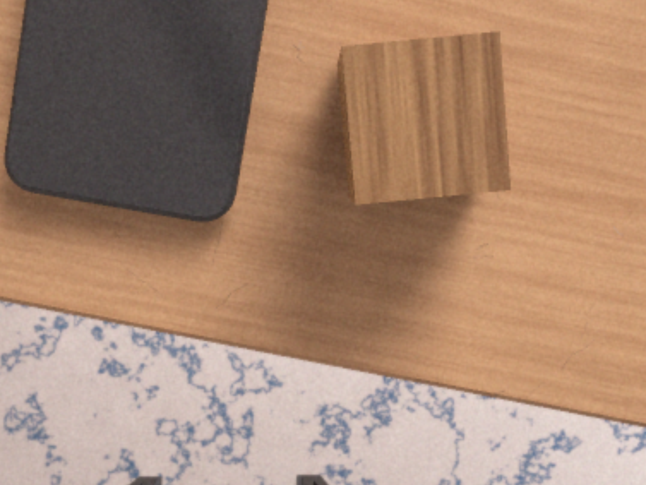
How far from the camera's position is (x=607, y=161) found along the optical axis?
0.962ft

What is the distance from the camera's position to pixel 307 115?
29.0 cm

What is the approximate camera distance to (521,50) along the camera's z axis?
289mm

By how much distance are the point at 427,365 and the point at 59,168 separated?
14.2 centimetres

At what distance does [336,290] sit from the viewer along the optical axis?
0.296 meters

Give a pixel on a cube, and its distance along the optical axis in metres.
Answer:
(424, 117), 0.246 metres

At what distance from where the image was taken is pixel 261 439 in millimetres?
1165

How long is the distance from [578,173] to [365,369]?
0.100 metres

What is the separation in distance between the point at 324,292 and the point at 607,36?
12.9 cm

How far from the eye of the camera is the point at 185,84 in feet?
0.922

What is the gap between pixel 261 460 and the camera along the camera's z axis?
1.168 meters

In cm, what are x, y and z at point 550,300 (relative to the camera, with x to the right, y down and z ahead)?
(7.9, 2.0, 29.7)

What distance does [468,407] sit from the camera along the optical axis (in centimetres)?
116.5

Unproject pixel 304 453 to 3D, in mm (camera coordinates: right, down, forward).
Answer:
(-26, 290, 1168)

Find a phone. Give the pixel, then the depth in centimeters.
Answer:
[139,67], 28.0 centimeters
